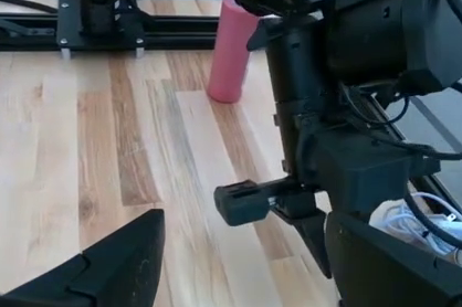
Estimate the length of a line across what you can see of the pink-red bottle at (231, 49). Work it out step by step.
Actual span: about 4.6 cm
Edge pixels: (214, 47), (249, 53)
Span in the image = sqrt((249 - 214)^2 + (53 - 47)^2) = 36 px
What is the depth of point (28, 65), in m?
0.50
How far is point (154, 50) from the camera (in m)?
0.57
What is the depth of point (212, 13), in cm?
67.4
